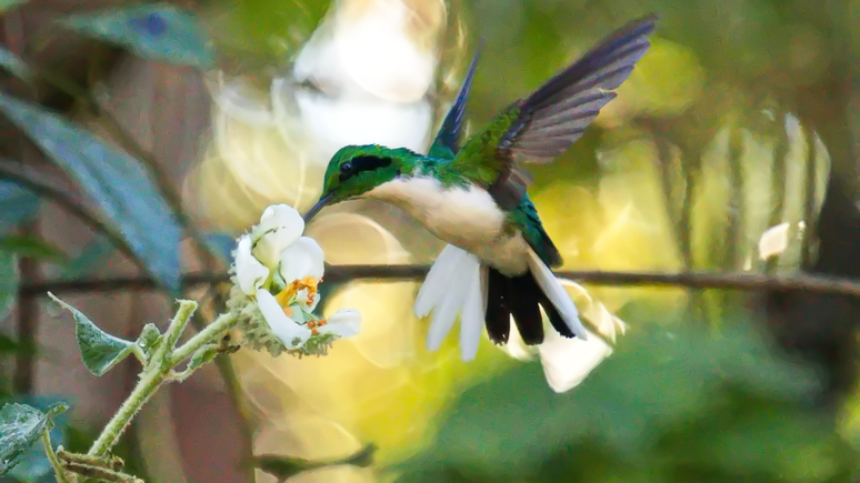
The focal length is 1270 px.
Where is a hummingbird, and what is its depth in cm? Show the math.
Pixel: (491, 199)
Edge pixels: (428, 345), (651, 16)
Span in the image = √((651 − 428)² + (345 − 16)²) = 397 px
True span ≈ 12.8 cm
Depth = focal length × true span / span in the image = 1270 × 12.8 / 397 = 40.9 cm
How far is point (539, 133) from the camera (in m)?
0.400
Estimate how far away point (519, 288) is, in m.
0.433
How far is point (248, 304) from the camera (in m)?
0.294
